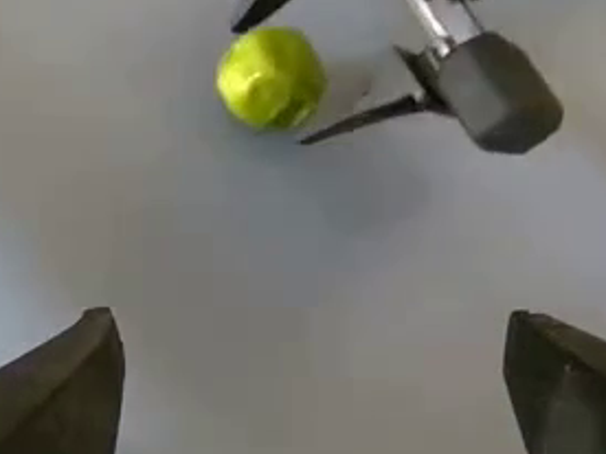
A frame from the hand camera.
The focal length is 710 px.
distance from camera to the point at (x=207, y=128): 351 mm
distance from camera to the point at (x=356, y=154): 374 mm
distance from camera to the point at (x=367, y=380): 315 mm
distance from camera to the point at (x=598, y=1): 520 mm
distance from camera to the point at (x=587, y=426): 87 mm
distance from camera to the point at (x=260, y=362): 301 mm
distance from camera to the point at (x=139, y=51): 360 mm
